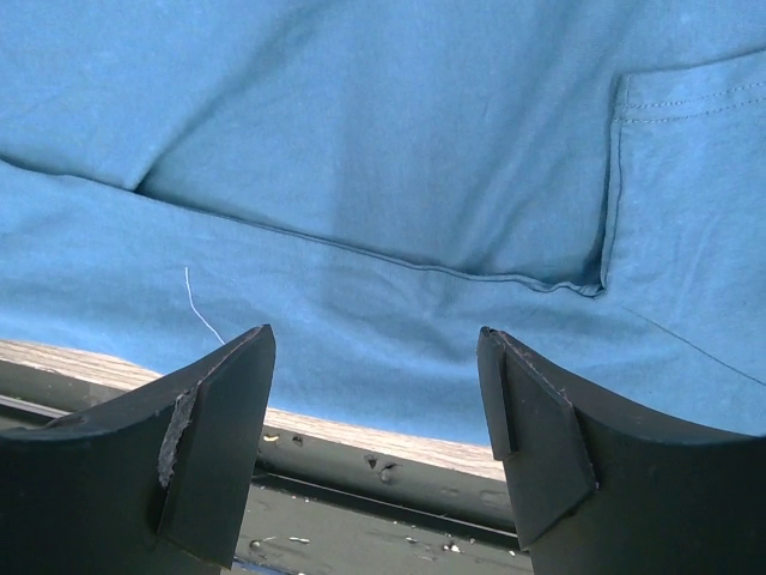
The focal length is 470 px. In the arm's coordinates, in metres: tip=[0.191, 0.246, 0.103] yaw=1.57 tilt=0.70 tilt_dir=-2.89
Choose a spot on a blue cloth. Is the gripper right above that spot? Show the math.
Blue cloth: pixel (381, 180)
Going straight down, the gripper lands at: (414, 288)
Offset right in the image ≈ -0.016 m
Offset up in the image ≈ 0.052 m
Image right, in the arm's axes = (cos(yaw), sin(yaw)) = (cos(1.57), sin(1.57)) = (0.001, 1.000)
Image up, in the arm's axes = (-sin(yaw), cos(yaw)) = (-1.000, 0.001)
Move = offset right · image right + offset up · image up = -0.016 · (0.001, 1.000) + 0.052 · (-1.000, 0.001) = (-0.052, -0.016) m
Target = tip + move = (0.191, 0.246) + (-0.052, -0.016) = (0.139, 0.230) m
Length of the move = √((-0.052)² + (-0.016)²) = 0.054 m
Lined up (within 0.02 m)? 0.054 ≥ 0.02, so no
